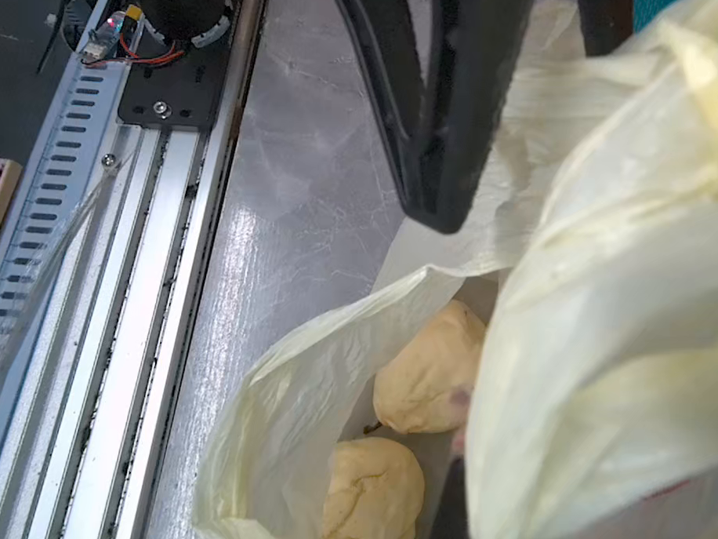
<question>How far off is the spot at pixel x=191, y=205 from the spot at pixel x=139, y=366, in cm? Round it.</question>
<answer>Roughly 11 cm.</answer>
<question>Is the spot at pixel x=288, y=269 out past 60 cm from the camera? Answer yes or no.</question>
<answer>No.</answer>
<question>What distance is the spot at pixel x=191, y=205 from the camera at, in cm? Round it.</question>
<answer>Roughly 45 cm.</answer>
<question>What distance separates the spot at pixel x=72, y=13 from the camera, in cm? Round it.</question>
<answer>Roughly 49 cm.</answer>
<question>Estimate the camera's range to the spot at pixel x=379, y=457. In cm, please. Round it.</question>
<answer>Roughly 36 cm.</answer>
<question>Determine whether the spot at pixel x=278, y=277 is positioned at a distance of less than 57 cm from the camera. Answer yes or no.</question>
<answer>Yes.</answer>
